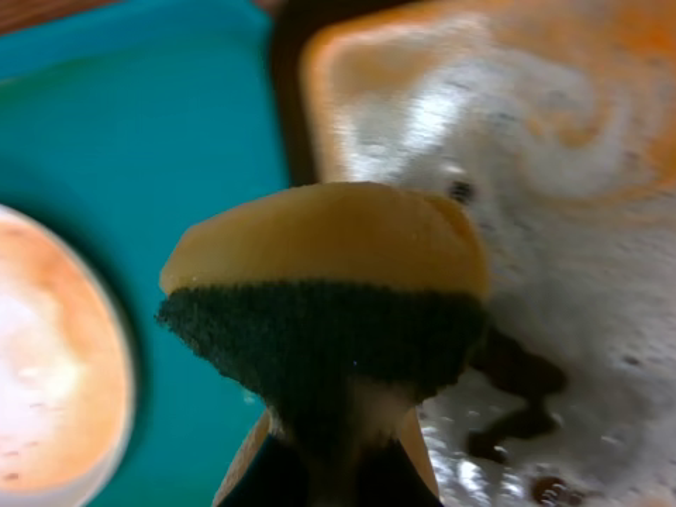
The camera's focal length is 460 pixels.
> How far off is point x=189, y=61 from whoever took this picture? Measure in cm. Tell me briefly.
In camera coordinates, point x=189, y=61 has a depth of 21.2cm.
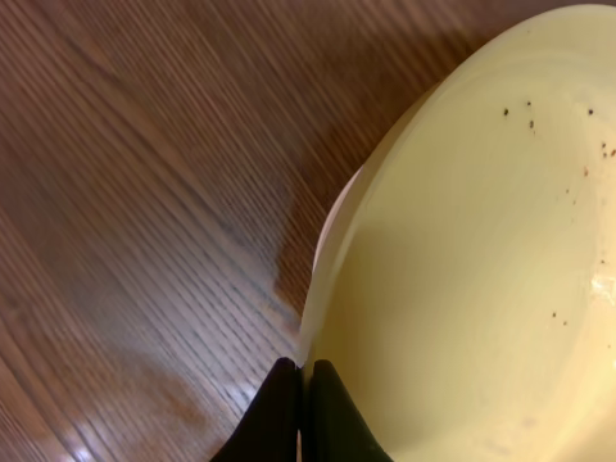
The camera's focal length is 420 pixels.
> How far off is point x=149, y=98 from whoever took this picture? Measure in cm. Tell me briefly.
In camera coordinates, point x=149, y=98 has a depth of 23.7cm.
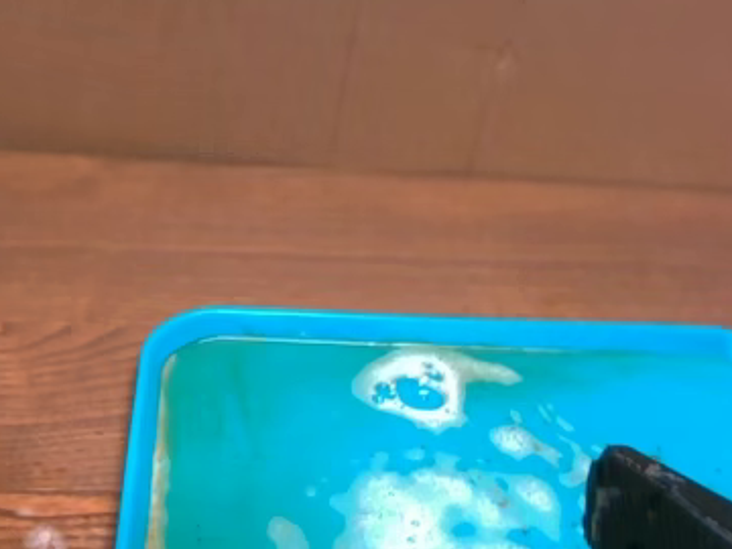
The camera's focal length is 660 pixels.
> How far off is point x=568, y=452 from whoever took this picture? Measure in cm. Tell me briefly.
In camera coordinates, point x=568, y=452 has a depth of 36.2cm.
